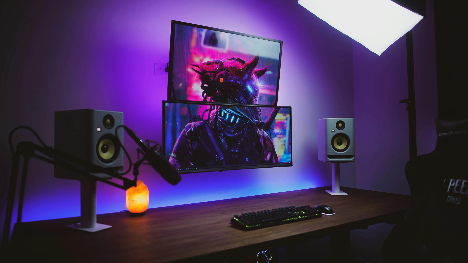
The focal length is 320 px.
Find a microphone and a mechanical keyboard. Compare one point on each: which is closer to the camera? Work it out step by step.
Microphone: at (156, 160), depth ≈ 116.7 cm
Mechanical keyboard: at (274, 216), depth ≈ 138.7 cm
Depths: 116.7 < 138.7
Closer to the camera: microphone
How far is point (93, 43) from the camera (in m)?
1.677
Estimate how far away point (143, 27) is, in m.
1.807
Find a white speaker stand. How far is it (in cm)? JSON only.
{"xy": [88, 208], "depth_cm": 133.2}
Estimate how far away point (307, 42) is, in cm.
246.9
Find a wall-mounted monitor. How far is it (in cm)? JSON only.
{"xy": [226, 136], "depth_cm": 173.5}
